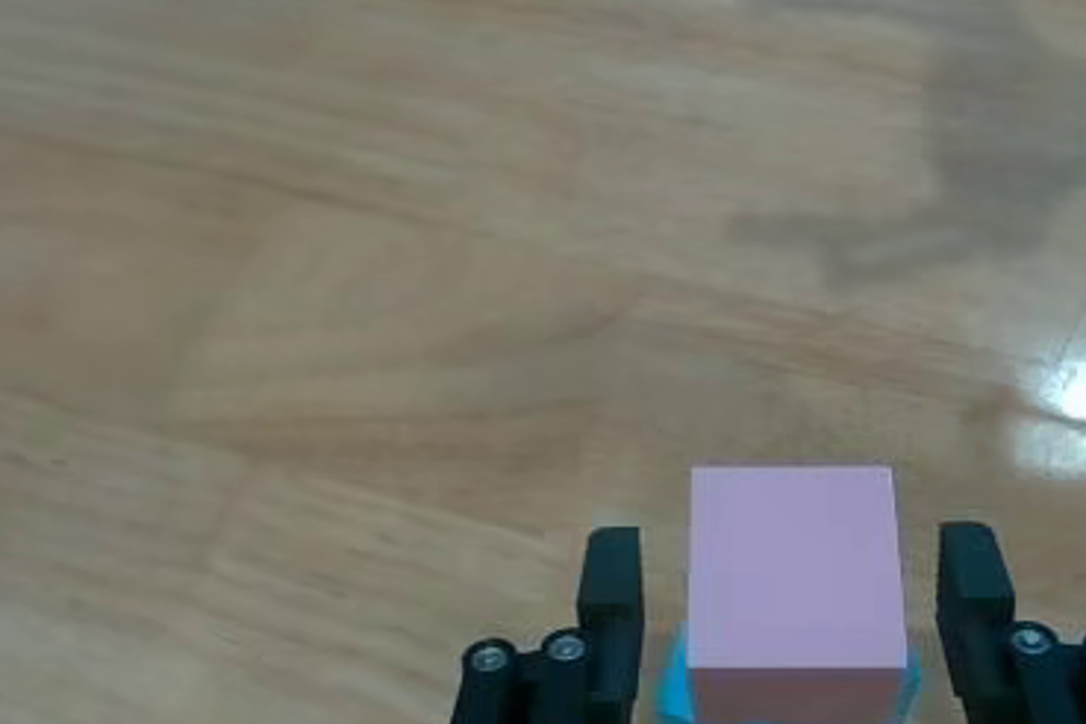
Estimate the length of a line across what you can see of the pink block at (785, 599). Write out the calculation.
Actual size ≈ 2.9 cm
Edges: (689, 601), (901, 598)
Size in pixels = √((901 - 689)² + (601 - 598)²) = 212 px
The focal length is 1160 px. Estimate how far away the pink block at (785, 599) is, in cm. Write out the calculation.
Distance from the camera = focal length × actual size / size in pixels = 1160 × 2.9 / 212 = 15.9 cm
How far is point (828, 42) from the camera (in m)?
0.355
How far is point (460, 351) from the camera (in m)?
0.291
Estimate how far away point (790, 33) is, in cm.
35.7
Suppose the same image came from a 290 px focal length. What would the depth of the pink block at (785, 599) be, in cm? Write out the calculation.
Distance from the camera = focal length × actual size / size in pixels = 290 × 2.9 / 212 = 4.0 cm
